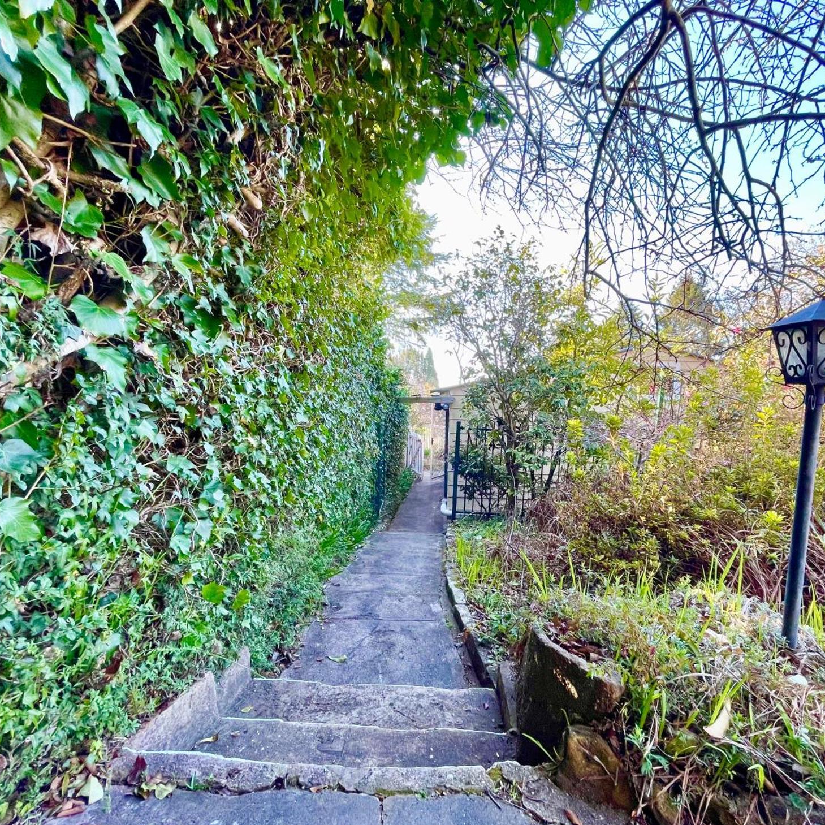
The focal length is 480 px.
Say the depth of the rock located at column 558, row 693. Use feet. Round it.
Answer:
5 ft.
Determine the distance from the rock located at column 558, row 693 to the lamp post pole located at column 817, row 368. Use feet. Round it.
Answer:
5 ft.
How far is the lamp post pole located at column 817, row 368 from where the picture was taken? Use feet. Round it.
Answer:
6 ft.
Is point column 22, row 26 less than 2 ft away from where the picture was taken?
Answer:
No.
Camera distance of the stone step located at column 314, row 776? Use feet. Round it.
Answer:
5 ft.
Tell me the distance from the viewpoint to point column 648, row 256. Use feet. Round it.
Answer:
7 ft.
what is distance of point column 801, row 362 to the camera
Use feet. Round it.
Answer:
6 ft.
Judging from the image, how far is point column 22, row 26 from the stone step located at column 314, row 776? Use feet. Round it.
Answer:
6 ft.
